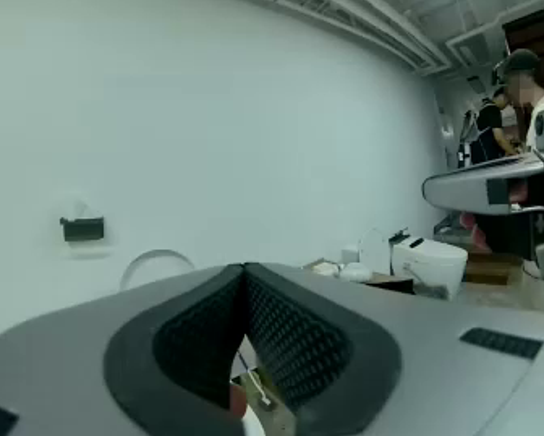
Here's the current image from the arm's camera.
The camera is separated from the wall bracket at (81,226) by 0.80 meters.
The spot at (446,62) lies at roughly 2.63 meters from the camera.
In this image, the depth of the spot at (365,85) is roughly 2.04 meters.
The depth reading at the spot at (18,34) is 0.51 meters.
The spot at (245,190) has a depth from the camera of 1.31 meters.
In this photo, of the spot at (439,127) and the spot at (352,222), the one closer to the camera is the spot at (352,222).
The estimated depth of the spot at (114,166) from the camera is 0.90 meters.
